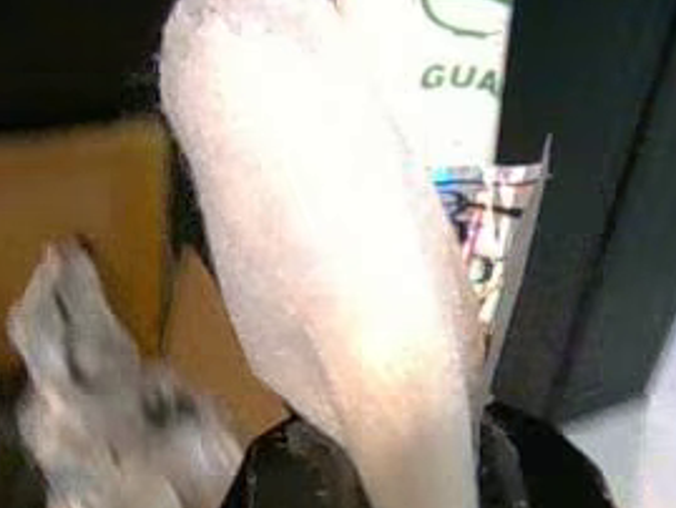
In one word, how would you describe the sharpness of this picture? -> Blurry
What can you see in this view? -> There is a large whitish item in front of dark gripper fingers, a crumpled grey-white piece, yellow-brown cardboard-like surfaces, and some printed material.
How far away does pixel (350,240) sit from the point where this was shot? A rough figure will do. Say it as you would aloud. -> seven centimetres
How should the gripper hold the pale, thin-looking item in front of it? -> Gently, without squeezing hard
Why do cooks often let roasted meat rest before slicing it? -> Resting helps the meat keep more of its juices when it is cut.
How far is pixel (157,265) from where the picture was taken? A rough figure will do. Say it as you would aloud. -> sixty-one centimetres
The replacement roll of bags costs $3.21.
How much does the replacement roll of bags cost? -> The replacement roll of bags costs $3.21.
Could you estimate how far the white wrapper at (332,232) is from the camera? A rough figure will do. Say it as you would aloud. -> seven centimetres
